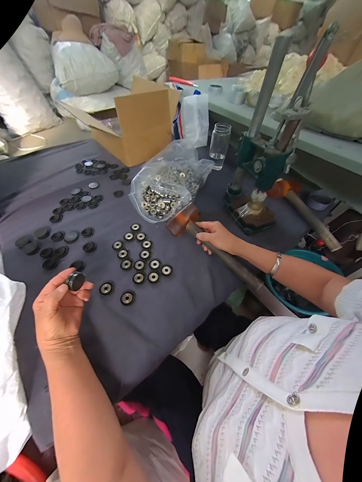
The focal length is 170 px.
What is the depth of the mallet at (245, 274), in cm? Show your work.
Edges: (185, 207), (257, 290)
Real size ≈ 29.4 cm
Size in pixels = √((257 − 185)² + (290 − 207)²) = 110 px
Depth = focal length × real size ÷ size in pixels = 170 × 29.4 ÷ 110 = 45.4 cm
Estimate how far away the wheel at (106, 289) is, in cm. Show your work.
Edges: (99, 289), (114, 289)
Real size ≈ 3.4 cm
Size in pixels = 114 − 99 = 15 px
Depth = focal length × real size ÷ size in pixels = 170 × 3.4 ÷ 15 = 38.5 cm
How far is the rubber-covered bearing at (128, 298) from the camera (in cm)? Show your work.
Edges: (120, 298), (135, 298)
Real size ≈ 3.3 cm
Size in pixels = 135 − 120 = 15 px
Depth = focal length × real size ÷ size in pixels = 170 × 3.3 ÷ 15 = 37.4 cm
